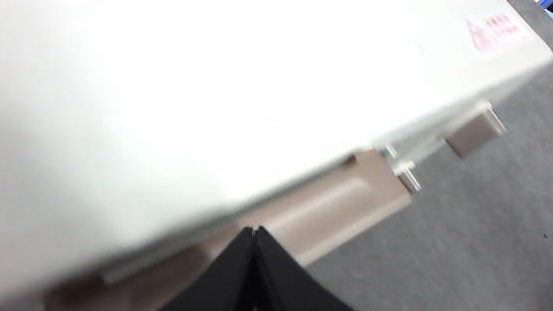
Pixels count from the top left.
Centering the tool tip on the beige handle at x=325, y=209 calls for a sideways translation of 1 in right.
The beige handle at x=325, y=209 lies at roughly 7 in from the camera.
